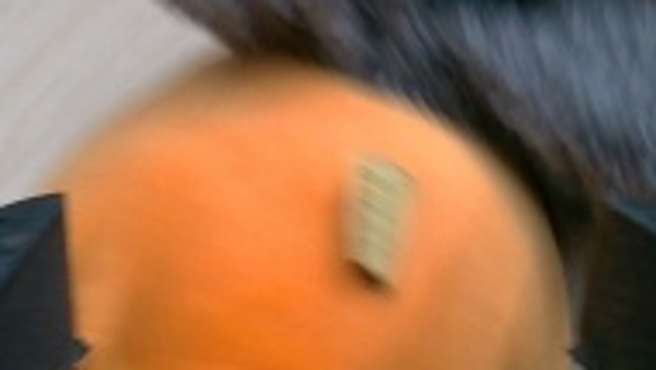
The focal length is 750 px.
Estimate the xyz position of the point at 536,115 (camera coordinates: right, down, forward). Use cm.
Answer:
(3.6, -1.2, 13.5)

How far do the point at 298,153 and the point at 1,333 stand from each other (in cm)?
6.4

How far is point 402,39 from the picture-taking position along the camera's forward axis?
136mm

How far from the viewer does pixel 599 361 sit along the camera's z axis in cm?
10.0

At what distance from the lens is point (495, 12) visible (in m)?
0.141

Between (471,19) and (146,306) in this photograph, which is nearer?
(146,306)

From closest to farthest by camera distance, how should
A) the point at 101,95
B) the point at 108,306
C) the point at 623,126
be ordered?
1. the point at 108,306
2. the point at 623,126
3. the point at 101,95

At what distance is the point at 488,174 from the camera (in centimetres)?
13.1

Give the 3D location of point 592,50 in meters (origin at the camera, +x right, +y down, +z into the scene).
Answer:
(0.046, -0.024, 0.137)

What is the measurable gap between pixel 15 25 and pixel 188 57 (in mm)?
88

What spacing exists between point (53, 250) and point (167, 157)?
0.043 meters

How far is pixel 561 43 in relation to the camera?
5.39 inches

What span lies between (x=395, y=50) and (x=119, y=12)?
0.259 m

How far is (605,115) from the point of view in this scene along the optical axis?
131 mm

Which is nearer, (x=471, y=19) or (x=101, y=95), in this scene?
(x=471, y=19)

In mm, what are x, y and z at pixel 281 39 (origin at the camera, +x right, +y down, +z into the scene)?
(-9, -27, 137)

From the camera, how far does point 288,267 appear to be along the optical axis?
4.54 inches

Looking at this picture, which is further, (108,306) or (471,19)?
(471,19)

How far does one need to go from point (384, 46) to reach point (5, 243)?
81 mm

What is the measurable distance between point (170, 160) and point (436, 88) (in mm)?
50

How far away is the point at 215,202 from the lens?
0.121 m

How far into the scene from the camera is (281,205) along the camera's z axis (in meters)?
0.120

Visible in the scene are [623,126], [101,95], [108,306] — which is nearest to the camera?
[108,306]
